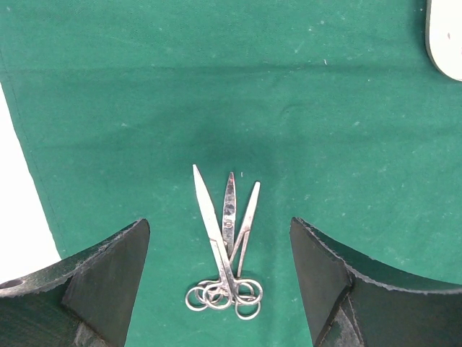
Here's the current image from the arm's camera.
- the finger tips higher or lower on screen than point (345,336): higher
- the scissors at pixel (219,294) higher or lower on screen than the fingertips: lower
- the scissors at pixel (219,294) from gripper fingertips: 5.5 inches
